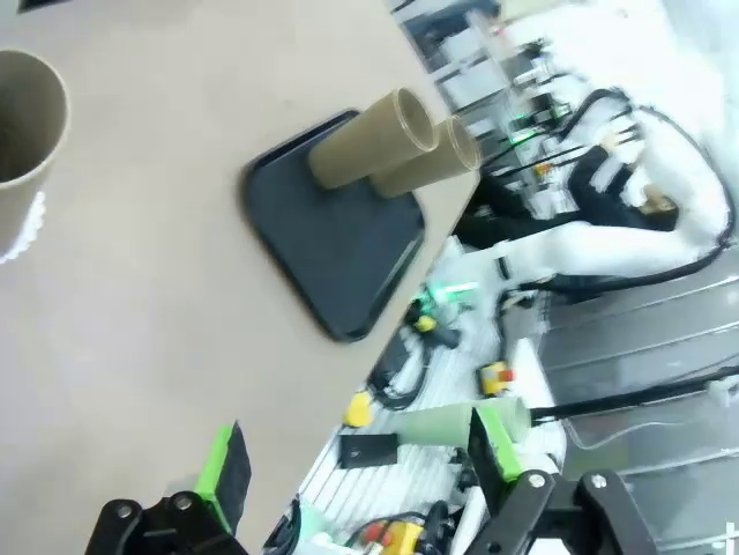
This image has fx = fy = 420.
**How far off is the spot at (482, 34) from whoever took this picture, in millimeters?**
About 1822 mm.

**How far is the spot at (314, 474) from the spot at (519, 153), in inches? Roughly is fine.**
About 75 in.

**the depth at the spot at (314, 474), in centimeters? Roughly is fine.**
About 62 cm.

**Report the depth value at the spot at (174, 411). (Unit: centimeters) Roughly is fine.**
About 33 cm.

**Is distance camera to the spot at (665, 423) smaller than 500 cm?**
Yes.

